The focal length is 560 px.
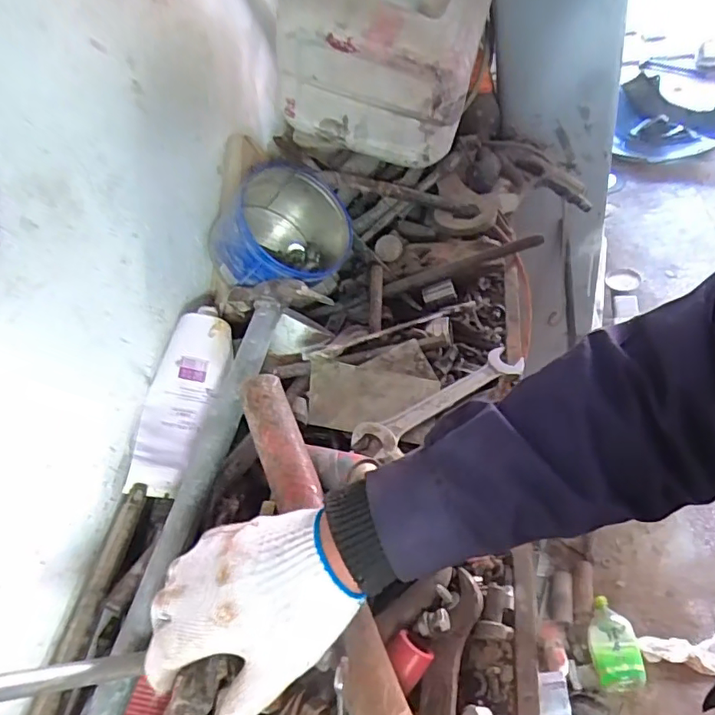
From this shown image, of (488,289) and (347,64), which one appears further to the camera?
(488,289)

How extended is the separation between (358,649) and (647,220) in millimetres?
2249

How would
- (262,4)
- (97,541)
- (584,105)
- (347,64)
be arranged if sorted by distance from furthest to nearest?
(262,4) → (584,105) → (347,64) → (97,541)

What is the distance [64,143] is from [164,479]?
294 millimetres

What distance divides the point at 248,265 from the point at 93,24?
23.8cm

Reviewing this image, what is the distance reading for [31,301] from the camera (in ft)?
1.497

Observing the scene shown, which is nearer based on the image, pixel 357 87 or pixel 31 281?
pixel 31 281

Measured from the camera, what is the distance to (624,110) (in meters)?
2.456

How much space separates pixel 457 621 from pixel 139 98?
58.0 cm

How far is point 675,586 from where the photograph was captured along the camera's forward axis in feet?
4.179

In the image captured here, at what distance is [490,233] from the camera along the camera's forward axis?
0.728m

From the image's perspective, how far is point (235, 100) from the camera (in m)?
0.797

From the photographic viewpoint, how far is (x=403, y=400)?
588 millimetres

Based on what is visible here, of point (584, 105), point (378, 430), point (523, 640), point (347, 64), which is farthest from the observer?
point (584, 105)

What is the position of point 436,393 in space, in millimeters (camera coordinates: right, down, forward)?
(87, 40, 595)

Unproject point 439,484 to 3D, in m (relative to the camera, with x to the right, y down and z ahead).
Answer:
(0.056, 0.086, 0.366)

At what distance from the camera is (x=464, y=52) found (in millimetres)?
638

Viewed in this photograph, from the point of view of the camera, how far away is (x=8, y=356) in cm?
43.7

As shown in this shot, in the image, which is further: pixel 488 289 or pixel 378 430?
pixel 488 289

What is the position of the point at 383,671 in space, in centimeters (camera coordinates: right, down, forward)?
(2.0, 22.7, 38.8)

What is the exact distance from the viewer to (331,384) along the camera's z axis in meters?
0.594

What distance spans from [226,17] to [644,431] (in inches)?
30.44

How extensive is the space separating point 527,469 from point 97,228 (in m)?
0.418
